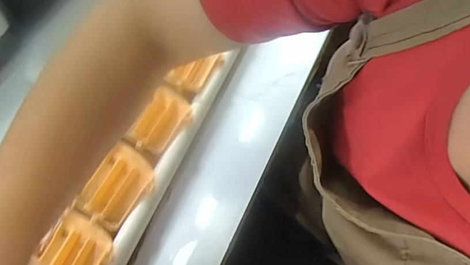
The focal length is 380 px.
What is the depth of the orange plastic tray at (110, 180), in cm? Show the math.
Edges: (142, 155), (91, 216)
True size ≈ 7.5 cm
Size in the image = √((142 − 91)² + (216 − 155)²) = 80 px
Depth = focal length × true size ÷ size in the image = 380 × 7.5 ÷ 80 = 35.6 cm
